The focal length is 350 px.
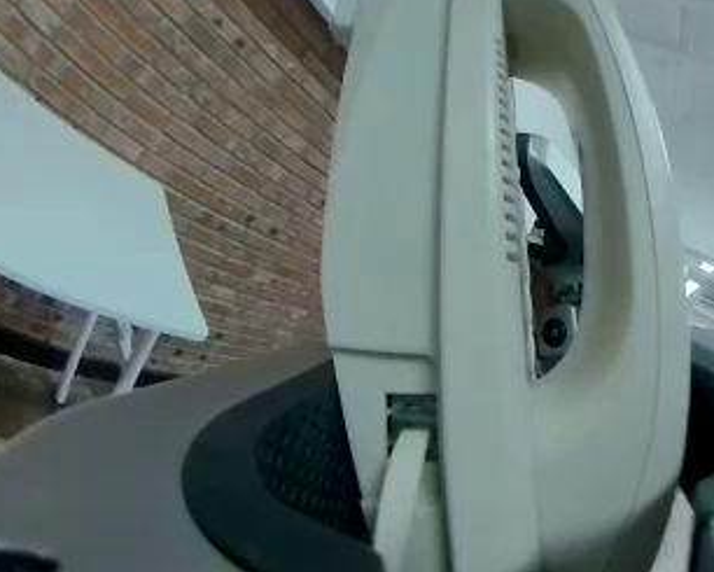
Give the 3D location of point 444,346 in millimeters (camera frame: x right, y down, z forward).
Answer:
(16, 12, 70)

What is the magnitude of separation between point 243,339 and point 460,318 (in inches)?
62.94

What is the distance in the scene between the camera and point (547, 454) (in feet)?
0.227

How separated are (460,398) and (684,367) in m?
0.047

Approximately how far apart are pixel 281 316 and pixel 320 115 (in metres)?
0.838

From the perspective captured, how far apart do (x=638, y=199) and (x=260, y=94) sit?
116.0cm

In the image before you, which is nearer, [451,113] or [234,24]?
[451,113]

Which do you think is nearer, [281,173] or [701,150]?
[281,173]

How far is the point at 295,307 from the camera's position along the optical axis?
1636 millimetres

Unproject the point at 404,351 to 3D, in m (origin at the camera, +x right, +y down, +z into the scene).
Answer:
(0.009, 0.014, 0.077)

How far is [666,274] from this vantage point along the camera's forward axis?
0.056m

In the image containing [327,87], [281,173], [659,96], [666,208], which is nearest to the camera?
[666,208]

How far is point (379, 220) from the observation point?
0.078m

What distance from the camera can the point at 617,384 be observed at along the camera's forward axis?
62mm

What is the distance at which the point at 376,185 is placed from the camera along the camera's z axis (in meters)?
0.078

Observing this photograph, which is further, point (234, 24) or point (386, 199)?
point (234, 24)

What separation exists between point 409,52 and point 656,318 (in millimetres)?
85

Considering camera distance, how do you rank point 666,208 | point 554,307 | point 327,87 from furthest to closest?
point 327,87 > point 554,307 > point 666,208

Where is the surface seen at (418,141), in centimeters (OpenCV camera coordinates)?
(1.2, -3.1, 7.3)

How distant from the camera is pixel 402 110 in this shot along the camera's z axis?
0.244 ft

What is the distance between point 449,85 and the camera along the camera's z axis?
0.068 metres

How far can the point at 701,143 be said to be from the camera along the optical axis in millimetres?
1752

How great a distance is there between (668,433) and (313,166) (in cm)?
131.6
